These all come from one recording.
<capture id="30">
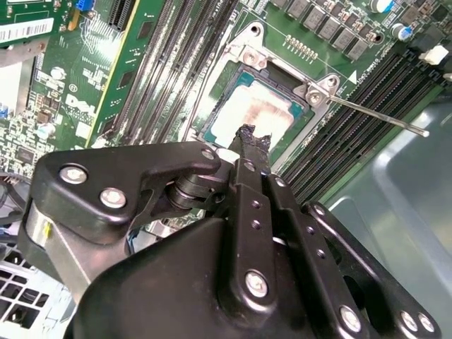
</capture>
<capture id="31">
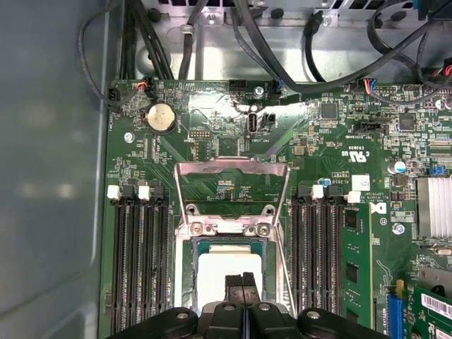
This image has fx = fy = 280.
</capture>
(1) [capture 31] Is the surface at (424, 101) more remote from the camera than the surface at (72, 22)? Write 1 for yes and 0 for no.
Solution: 1
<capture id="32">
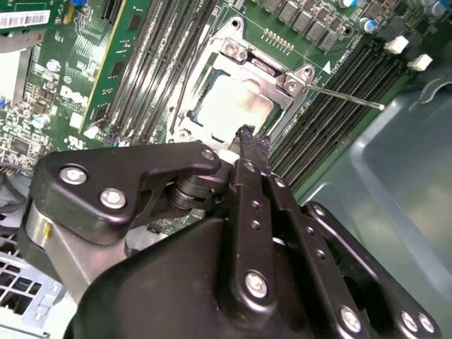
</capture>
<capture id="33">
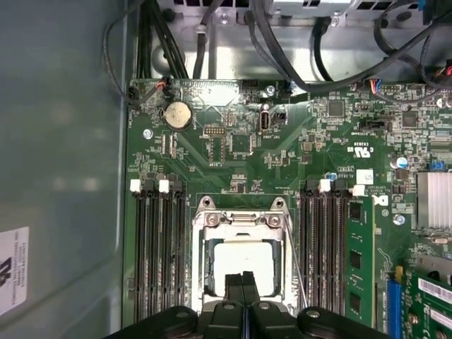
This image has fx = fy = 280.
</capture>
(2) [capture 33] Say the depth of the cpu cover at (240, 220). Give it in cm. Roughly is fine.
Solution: 21
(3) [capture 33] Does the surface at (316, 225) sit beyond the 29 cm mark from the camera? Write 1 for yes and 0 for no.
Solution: 0
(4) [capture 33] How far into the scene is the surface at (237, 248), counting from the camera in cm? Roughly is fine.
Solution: 20
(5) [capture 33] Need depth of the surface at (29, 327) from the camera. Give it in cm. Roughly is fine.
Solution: 11
